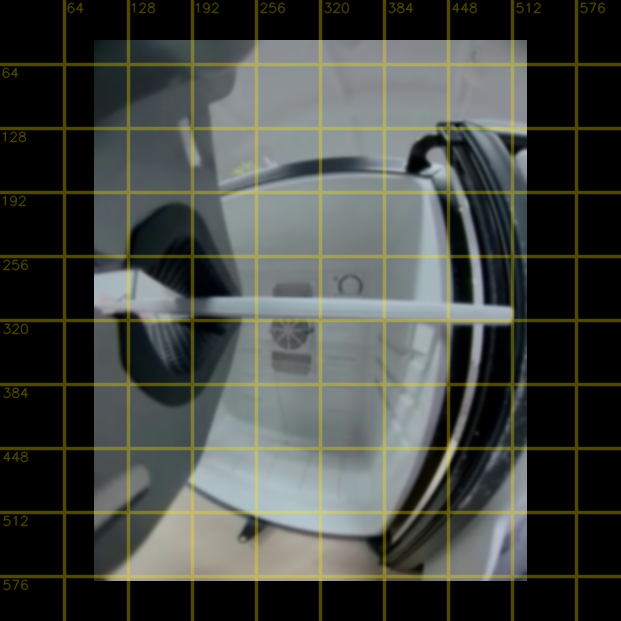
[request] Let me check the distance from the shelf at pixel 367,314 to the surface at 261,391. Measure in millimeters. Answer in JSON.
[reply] {"result_mm": 370}
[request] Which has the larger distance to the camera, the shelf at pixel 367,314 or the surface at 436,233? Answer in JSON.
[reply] {"result": "surface at 436,233"}
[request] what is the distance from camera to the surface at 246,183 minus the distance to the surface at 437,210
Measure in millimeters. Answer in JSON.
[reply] {"result_mm": 35}
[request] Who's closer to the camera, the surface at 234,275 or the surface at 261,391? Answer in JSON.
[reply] {"result": "surface at 234,275"}
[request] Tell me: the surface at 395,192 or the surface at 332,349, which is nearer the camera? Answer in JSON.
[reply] {"result": "surface at 395,192"}
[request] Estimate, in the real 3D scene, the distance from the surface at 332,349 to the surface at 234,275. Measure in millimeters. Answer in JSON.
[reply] {"result_mm": 266}
